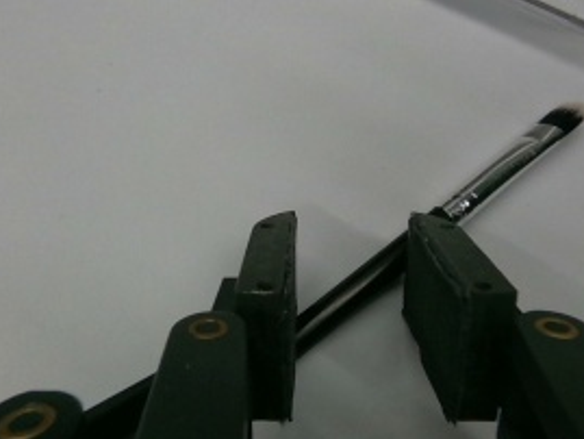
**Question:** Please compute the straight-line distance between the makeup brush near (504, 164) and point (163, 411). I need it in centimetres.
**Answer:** 10.4 centimeters

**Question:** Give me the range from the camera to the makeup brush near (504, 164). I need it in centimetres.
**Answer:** 12.1 centimeters

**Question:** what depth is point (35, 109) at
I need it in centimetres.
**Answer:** 13.6 centimeters

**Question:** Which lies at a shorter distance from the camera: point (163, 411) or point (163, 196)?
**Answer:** point (163, 411)

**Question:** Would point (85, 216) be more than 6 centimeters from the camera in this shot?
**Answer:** yes

